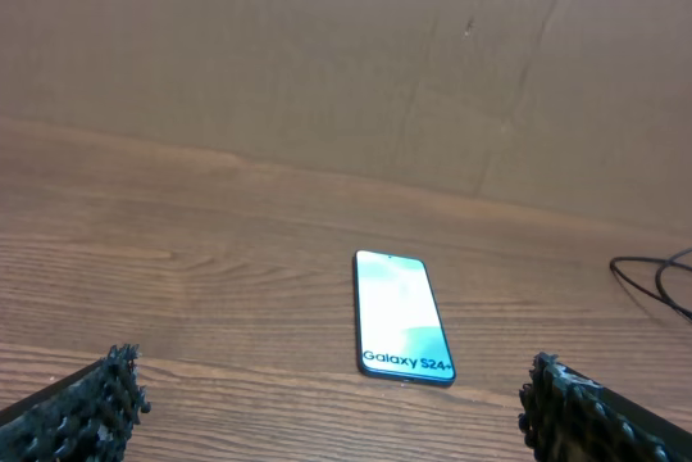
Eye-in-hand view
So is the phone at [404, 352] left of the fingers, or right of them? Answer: right
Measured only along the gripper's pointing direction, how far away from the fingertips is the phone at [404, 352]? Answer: 177 millimeters
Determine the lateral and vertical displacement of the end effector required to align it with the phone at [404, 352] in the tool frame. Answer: 51 millimeters to the right, then 152 millimeters down
